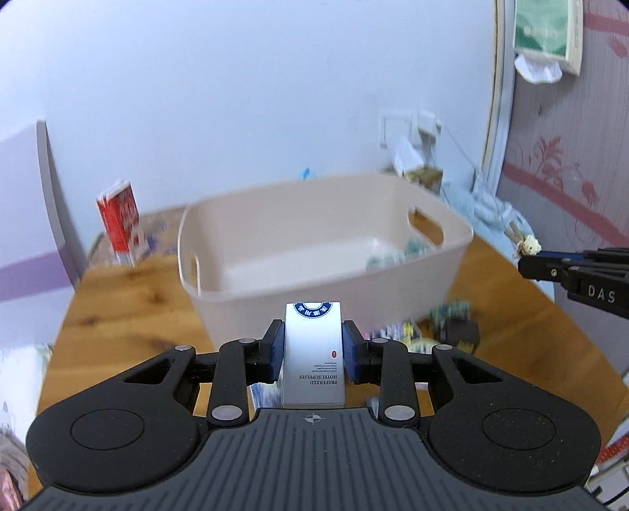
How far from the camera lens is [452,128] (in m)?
0.710

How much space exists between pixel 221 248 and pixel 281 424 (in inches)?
14.15

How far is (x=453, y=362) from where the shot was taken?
8.3 cm

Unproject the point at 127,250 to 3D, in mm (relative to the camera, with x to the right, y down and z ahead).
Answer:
(-309, -12, 410)

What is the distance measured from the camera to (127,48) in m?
0.382

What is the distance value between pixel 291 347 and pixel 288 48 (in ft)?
1.973

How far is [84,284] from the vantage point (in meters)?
0.386

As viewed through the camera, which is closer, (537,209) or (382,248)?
(382,248)

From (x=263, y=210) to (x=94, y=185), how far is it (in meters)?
0.467

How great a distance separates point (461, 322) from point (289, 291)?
0.201m

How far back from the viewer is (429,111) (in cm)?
66.3

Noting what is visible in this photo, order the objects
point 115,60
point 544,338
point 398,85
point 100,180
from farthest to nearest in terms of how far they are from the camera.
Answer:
point 398,85, point 100,180, point 115,60, point 544,338

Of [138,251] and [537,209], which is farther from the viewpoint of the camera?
[537,209]

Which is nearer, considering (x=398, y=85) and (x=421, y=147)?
(x=398, y=85)

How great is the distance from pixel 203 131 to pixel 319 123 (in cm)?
25.5

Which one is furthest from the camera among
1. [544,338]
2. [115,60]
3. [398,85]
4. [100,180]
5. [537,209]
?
[537,209]

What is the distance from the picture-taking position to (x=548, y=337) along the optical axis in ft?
0.963

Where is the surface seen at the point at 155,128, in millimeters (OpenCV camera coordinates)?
(-336, -272, 505)

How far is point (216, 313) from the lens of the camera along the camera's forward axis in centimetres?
21.3

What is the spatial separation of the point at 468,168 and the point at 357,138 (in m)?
0.407

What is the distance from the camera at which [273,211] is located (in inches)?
15.51

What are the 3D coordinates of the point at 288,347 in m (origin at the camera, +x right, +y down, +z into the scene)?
(-0.013, 0.042, 0.132)

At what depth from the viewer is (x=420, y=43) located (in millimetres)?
546
